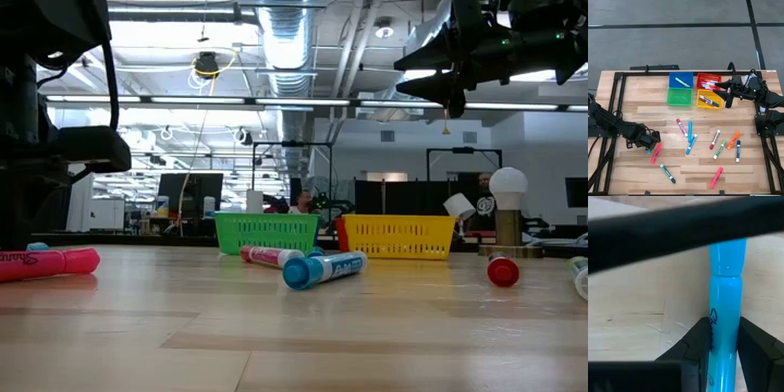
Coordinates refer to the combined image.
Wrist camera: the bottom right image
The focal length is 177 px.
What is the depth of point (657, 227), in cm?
8.2
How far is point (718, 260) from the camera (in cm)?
7.8
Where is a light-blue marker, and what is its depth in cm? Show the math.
Position in the image: (726, 277)
Endpoints: (709, 315), (740, 315)
Size in pixels = 740 - 709 = 31 px
True size: about 1.5 cm
Depth = focal length * true size / size in pixels = 177 * 1.5 / 31 = 8.6 cm
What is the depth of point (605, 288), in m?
0.086
